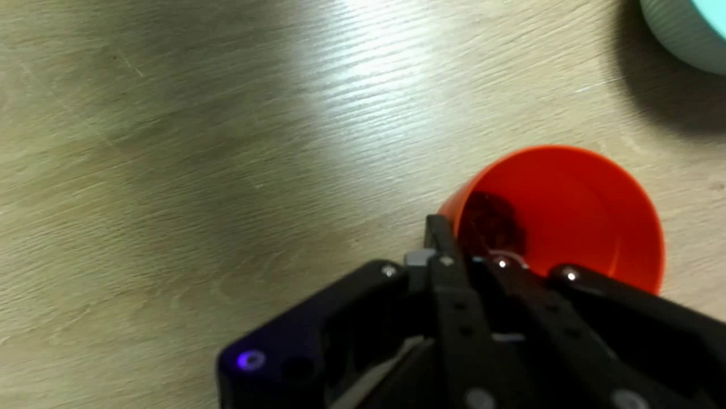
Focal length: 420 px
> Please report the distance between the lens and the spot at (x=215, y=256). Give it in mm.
I'd say 282 millimeters.
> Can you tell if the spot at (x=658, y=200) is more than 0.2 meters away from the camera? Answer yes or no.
Yes
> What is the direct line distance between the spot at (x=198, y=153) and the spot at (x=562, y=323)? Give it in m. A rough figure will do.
Just about 0.26 meters.
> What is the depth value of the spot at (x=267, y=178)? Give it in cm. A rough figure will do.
29 centimeters or so.
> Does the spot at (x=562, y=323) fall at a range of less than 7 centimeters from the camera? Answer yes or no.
No
